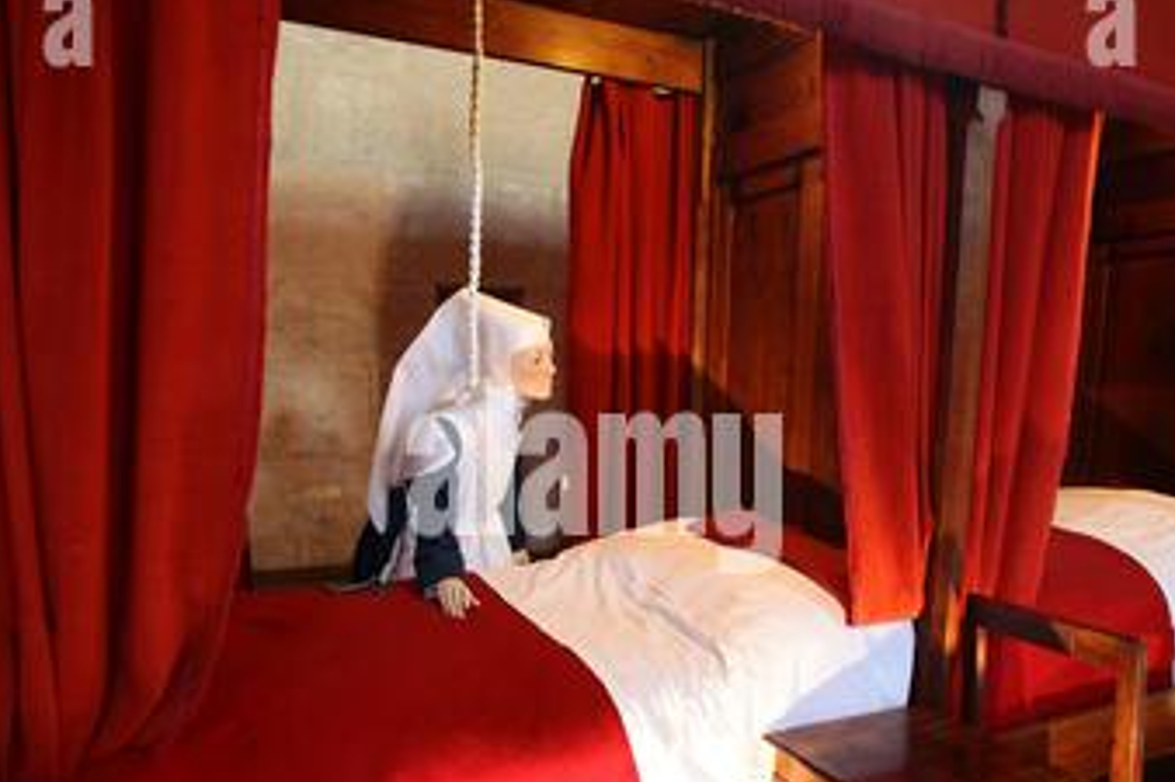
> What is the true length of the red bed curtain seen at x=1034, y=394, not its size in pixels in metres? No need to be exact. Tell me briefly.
Around 1.4 m, longest side.
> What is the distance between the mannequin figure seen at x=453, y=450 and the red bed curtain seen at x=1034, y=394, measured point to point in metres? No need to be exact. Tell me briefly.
About 1.4 m, straight-line.
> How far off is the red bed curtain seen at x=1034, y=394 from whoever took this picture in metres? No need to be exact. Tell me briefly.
Estimated at 2.2 m.
